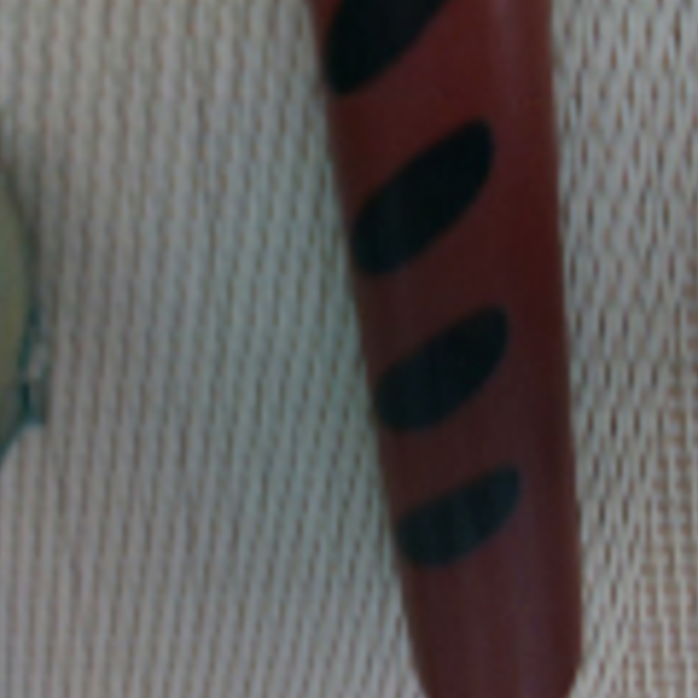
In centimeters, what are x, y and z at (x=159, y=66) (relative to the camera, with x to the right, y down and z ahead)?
(-2.0, -2.3, 7.7)

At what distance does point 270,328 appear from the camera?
0.086m

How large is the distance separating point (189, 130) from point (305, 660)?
0.191 feet

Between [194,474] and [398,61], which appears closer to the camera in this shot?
[398,61]

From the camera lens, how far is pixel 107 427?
9.1cm

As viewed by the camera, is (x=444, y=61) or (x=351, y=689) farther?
(x=351, y=689)

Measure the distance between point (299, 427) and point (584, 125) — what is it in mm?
43

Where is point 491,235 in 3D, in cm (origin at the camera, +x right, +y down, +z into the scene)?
(1.3, -0.8, 6.7)

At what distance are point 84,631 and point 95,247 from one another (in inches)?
1.72

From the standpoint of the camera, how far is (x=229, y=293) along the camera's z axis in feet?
0.279

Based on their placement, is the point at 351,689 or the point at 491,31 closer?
the point at 491,31

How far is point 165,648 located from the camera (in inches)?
4.02

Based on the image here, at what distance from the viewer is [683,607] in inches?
3.94

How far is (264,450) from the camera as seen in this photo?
0.092m

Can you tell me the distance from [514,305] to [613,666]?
0.182 ft

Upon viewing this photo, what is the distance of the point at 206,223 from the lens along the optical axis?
0.082 metres

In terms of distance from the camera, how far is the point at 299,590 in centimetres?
9.9

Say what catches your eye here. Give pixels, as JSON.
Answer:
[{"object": "red-brown sausage", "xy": [444, 334]}]
